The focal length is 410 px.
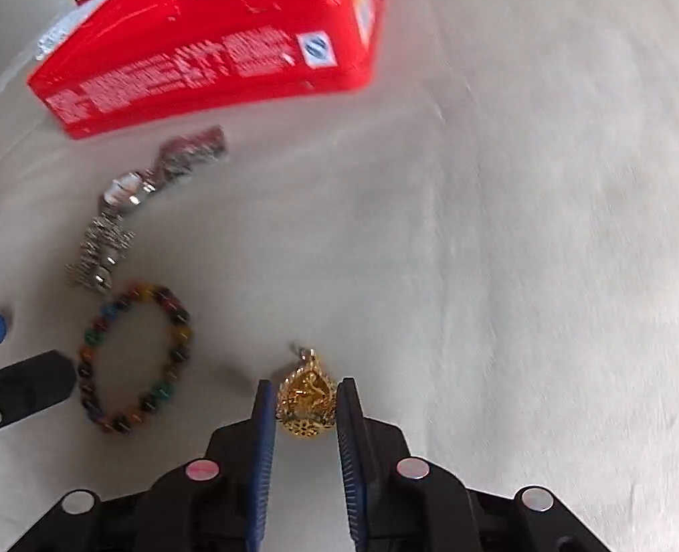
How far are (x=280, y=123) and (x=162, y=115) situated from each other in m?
0.094

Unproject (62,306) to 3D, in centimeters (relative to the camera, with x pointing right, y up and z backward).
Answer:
(-14.7, -1.5, -18.2)

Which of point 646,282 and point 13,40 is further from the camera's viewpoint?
point 13,40

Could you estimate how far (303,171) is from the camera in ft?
0.611

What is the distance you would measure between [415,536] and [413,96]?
0.638 feet

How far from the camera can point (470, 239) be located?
0.493ft

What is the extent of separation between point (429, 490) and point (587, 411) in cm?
7.5

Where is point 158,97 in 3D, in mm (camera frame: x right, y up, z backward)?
(-113, 115, -226)

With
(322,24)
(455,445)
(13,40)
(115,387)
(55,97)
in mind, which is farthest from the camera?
(13,40)

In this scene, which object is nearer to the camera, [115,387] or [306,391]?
[306,391]

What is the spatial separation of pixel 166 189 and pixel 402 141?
0.412ft

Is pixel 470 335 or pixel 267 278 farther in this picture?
pixel 267 278

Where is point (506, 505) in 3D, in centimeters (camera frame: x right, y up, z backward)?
(3.6, -4.7, -7.1)

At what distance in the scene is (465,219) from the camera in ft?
0.508

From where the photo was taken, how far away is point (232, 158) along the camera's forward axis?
20.3 centimetres

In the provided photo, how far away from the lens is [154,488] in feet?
0.221

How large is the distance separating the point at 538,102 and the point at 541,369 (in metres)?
0.134

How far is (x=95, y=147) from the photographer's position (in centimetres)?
25.1

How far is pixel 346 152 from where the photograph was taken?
186mm

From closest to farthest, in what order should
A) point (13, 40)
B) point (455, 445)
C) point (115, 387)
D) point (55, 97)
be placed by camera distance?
point (455, 445) → point (115, 387) → point (55, 97) → point (13, 40)

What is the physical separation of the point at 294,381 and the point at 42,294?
6.61 inches

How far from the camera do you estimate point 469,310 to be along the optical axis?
0.451 ft

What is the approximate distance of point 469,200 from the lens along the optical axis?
15.9 centimetres
